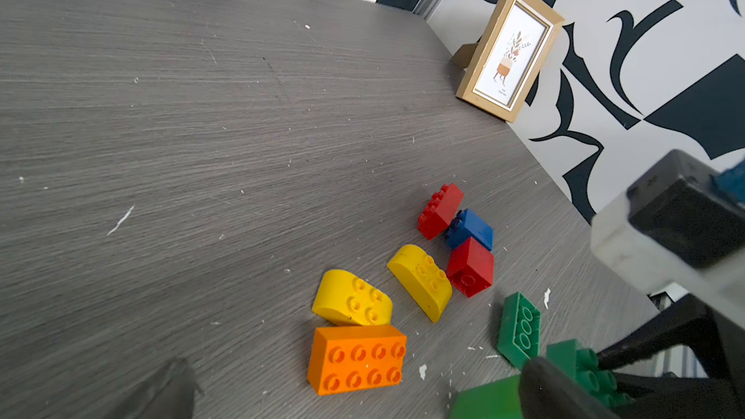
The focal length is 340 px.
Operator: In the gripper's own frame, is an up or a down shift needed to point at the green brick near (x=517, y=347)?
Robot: down
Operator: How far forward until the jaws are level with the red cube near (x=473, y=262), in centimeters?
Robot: 20 centimeters
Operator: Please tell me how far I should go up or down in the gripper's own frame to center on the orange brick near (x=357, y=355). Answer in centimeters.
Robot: down 10 centimeters
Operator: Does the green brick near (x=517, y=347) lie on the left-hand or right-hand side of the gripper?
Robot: right
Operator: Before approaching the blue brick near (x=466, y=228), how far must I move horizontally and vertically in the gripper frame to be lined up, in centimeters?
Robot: right 12 centimeters / down 11 centimeters
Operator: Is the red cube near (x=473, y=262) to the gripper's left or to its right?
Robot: right
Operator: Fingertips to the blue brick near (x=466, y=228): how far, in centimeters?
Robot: 29 centimeters
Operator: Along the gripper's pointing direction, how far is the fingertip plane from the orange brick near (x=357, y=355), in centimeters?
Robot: 9 centimeters
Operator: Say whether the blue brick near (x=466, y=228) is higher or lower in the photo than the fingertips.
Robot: higher
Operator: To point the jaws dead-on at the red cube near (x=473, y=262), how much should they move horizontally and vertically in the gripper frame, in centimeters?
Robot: right 12 centimeters / down 12 centimeters
